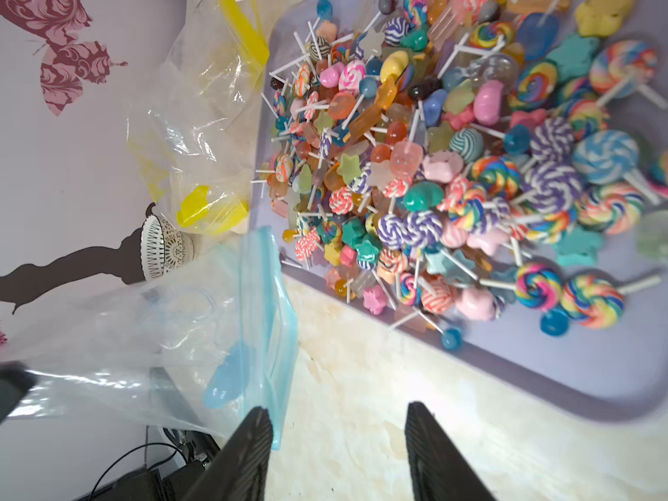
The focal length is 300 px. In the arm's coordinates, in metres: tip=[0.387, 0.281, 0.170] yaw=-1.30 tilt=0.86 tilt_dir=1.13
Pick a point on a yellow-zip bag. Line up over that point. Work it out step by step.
Yellow-zip bag: pixel (208, 137)
Spot straight below the gripper: (483, 343)
Gap right in the image ≈ -0.337 m
Gap up in the image ≈ 0.219 m
Image right, in the arm's axes = (cos(yaw), sin(yaw)) = (cos(-1.30), sin(-1.30)) = (0.267, -0.964)
Image up, in the arm's axes = (-sin(yaw), cos(yaw)) = (0.964, 0.267)
Move = gap right × image right + gap up × image up = -0.337 × (0.267, -0.964) + 0.219 × (0.964, 0.267) = (0.121, 0.383) m
Target = tip + move = (0.387, 0.281) + (0.121, 0.383) = (0.508, 0.664) m
Distance to move = √(0.121² + 0.383²) = 0.402 m
Lined up already (within 0.02 m)? 0.402 ≥ 0.02, so no
